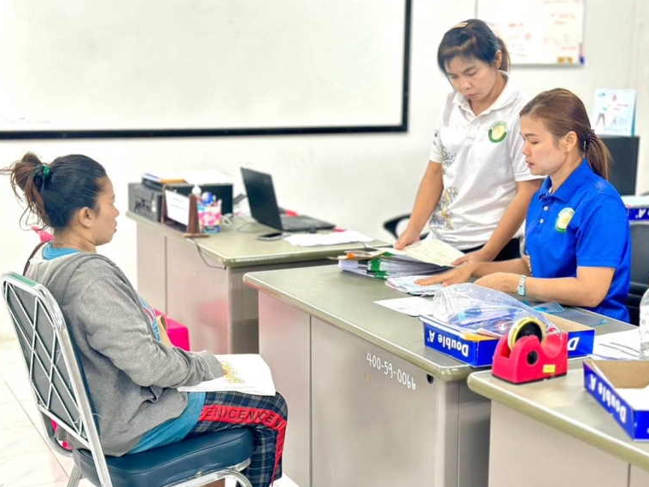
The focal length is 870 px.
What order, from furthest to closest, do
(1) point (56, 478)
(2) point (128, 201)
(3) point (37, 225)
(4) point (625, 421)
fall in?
(2) point (128, 201) > (1) point (56, 478) > (3) point (37, 225) > (4) point (625, 421)

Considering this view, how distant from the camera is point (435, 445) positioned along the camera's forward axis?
6.41ft

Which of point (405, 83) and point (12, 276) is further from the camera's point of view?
point (405, 83)

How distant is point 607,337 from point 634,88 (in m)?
4.19

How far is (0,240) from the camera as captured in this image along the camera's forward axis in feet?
14.7

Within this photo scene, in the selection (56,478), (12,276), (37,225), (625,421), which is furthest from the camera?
(56,478)

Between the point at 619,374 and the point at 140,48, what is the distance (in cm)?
349

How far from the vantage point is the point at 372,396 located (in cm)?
221

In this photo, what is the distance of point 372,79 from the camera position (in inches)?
201

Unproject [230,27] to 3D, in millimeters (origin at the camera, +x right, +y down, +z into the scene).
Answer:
(-507, -1169, 4681)

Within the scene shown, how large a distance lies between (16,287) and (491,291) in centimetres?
110

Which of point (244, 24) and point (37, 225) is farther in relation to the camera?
point (244, 24)

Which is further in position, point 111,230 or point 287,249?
point 287,249

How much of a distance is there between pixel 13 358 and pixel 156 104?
1495 millimetres

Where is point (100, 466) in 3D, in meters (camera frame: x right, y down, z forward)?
(-0.48, 0.48, 1.85)

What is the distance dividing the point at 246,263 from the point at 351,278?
1.73ft

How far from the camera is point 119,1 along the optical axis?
4.44 metres

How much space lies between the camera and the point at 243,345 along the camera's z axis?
3.18m

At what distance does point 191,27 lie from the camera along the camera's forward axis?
460cm

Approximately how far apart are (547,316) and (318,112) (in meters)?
3.17

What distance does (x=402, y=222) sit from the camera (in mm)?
5432

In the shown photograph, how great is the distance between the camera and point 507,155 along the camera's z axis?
2834mm

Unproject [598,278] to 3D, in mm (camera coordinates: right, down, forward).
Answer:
(684, 86, 2167)
